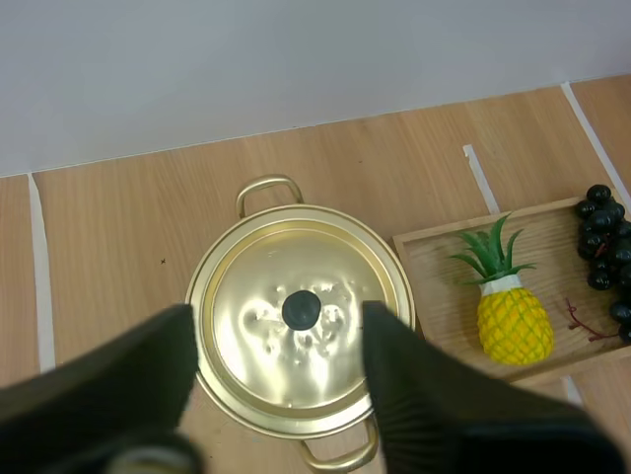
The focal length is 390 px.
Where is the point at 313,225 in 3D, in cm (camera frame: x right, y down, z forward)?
(-0.8, -0.8, 31.2)

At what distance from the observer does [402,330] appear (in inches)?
4.09

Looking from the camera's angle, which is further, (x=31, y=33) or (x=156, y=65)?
(x=156, y=65)

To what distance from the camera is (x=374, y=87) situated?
1.288 feet

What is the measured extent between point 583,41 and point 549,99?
0.077m

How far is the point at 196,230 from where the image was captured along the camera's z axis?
1.227ft

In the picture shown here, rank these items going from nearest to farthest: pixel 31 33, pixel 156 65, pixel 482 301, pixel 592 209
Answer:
pixel 31 33
pixel 156 65
pixel 482 301
pixel 592 209

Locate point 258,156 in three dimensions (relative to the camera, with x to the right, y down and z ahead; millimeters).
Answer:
(-68, -85, 410)

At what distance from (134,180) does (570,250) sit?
0.456 m

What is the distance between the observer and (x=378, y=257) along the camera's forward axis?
1.000 feet

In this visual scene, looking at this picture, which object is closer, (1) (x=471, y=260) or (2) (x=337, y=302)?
(2) (x=337, y=302)

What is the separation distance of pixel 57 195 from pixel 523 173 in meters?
0.492

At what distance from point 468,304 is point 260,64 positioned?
290mm

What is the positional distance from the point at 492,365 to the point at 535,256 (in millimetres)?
124

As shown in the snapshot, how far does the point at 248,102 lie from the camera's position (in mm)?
363

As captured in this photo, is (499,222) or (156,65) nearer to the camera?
(156,65)

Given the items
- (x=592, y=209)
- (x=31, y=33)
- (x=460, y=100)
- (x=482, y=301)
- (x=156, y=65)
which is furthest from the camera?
(x=460, y=100)

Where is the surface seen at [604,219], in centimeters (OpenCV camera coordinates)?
(27.0, -1.5, 36.3)

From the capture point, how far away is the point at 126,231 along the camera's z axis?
366mm

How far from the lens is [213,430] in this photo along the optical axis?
1.043 feet

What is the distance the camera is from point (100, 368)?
0.078 metres

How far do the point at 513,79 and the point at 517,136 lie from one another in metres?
0.066

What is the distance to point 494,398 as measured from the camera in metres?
0.064
